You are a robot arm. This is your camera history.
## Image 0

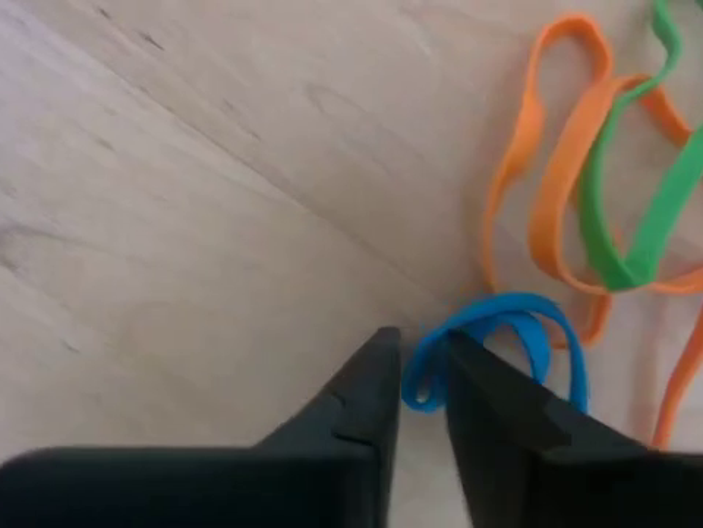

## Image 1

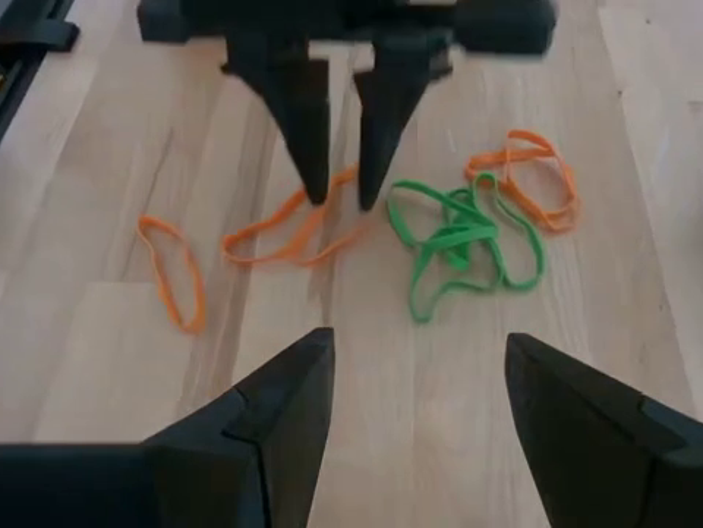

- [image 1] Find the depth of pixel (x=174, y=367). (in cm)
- Roughly 25.2 centimeters from the viewpoint.
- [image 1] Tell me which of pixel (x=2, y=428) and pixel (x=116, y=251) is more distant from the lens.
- Pixel (x=116, y=251) is farther.
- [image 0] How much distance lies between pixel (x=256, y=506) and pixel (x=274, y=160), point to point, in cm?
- 6.7 centimeters
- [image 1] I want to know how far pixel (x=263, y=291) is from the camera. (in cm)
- The camera is 26.8 centimeters from pixel (x=263, y=291).
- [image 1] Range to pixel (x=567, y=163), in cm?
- I'd say 29.7 centimeters.
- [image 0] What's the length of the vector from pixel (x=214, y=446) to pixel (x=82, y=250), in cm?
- Somewhere around 4.6 centimeters.
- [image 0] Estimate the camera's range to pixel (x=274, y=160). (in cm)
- 9.1 centimeters or so.
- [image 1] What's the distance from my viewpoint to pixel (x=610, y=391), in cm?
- Roughly 7.4 centimeters.
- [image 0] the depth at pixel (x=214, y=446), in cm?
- About 9.7 centimeters from the camera.
